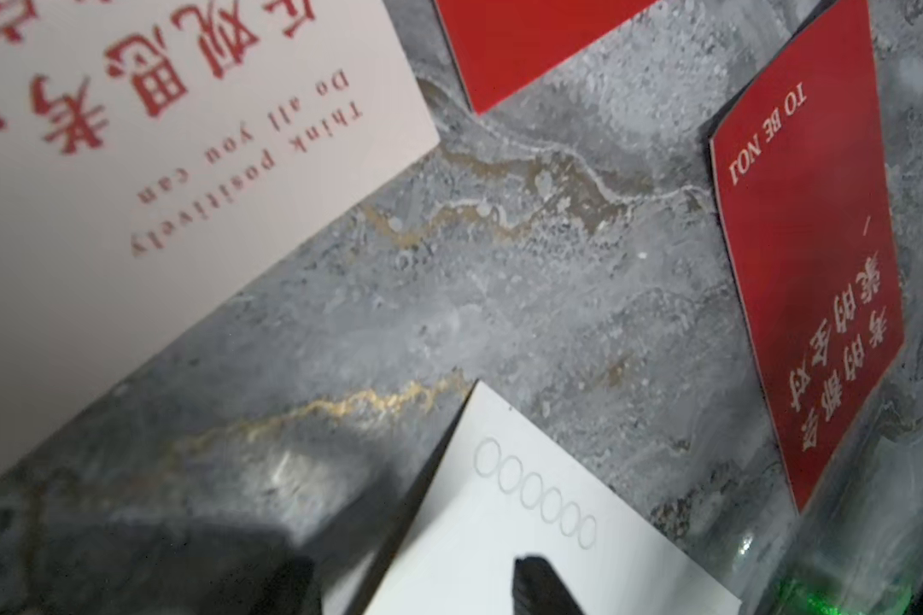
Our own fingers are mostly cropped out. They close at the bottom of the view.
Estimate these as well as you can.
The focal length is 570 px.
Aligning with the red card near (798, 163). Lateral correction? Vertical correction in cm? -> About 11.7 cm to the right and 3.6 cm up.
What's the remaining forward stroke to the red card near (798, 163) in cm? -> It's 10.9 cm.
